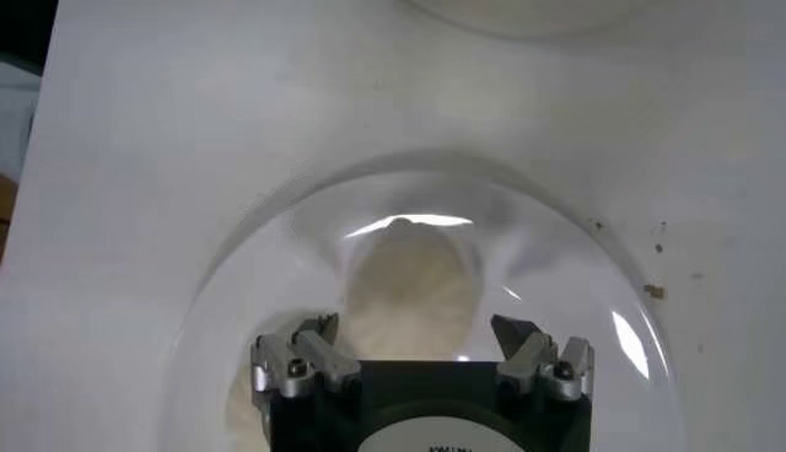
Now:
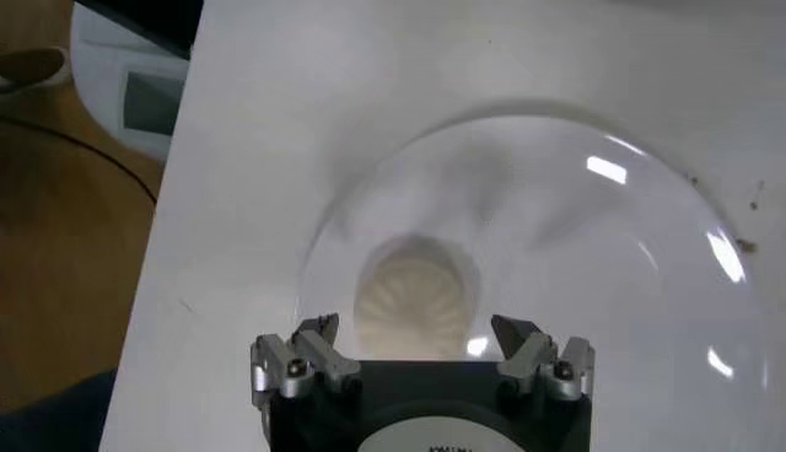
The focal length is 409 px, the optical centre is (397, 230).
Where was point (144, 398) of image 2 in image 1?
out of view
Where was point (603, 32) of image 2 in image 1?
[494, 73]
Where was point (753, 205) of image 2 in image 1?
[658, 247]
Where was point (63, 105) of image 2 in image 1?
out of view
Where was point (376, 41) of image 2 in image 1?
[250, 90]
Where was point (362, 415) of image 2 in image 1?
on the gripper
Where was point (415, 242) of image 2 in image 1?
[302, 315]
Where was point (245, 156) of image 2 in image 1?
[104, 228]
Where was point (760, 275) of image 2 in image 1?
[671, 323]
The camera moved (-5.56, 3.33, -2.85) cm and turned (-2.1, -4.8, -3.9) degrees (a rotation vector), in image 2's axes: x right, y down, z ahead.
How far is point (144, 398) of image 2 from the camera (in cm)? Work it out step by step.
In image 1: out of view, so can't triangulate
Estimated depth ~ 31.3 cm
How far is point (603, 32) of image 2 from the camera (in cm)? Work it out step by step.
In image 1: (494, 73)
Lens distortion: small
Without the rotation = (494, 73) rotated by (2.1, 4.8, 3.9) degrees = (544, 60)
Shift in x = 544 - 603 = -59 px
Pixels from centre = 544 - 397 = 147 px
Depth = (focal length * move right - pixels from centre * move ahead) / shift = (409 * (-5.56) - 147 * (-2.85)) / (-59) = (-2274.04 - (-418.95)) / (-59) = -1855.09 / (-59) = 31.4 cm
